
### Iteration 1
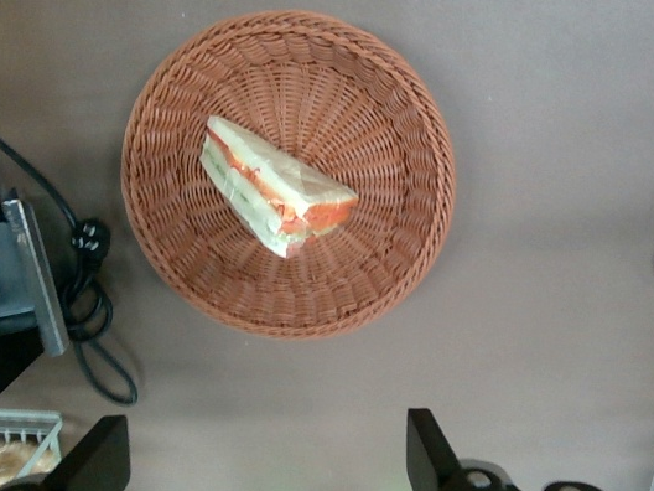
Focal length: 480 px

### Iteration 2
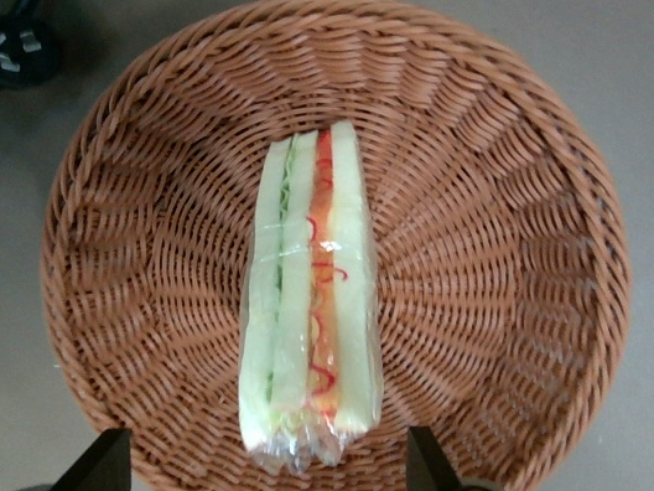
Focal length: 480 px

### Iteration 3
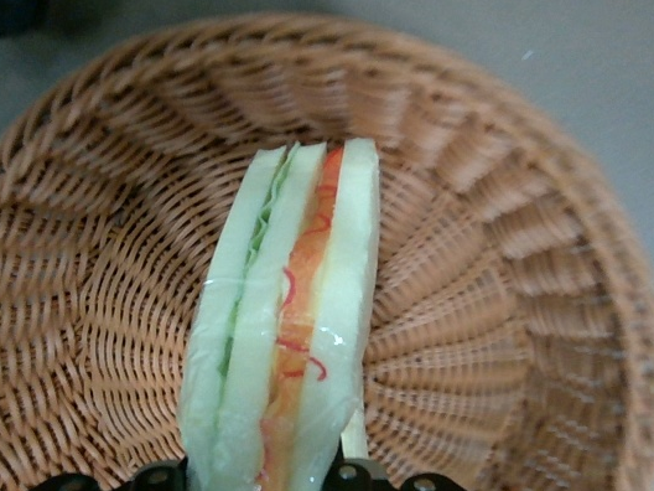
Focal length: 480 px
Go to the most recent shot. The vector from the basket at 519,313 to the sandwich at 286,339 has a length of 5.0 in.

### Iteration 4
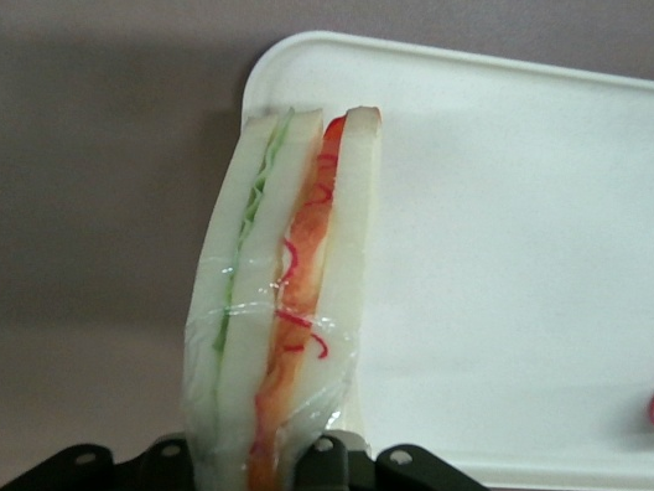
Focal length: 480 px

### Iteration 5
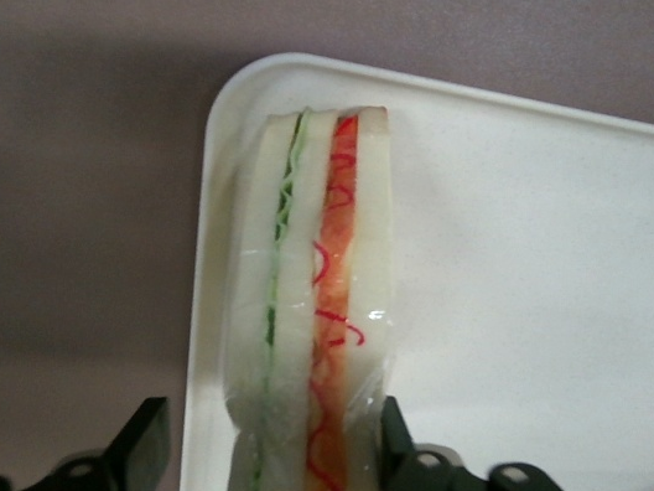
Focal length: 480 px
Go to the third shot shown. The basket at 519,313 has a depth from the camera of 8.4 in.
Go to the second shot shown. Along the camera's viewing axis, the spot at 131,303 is 10.8 in out.
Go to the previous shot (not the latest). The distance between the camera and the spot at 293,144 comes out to 6.4 in.
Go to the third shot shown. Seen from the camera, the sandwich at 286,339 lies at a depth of 5.2 in.
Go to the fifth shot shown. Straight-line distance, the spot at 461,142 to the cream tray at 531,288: 3.0 in.
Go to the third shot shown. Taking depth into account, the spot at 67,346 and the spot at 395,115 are 7.2 in apart.
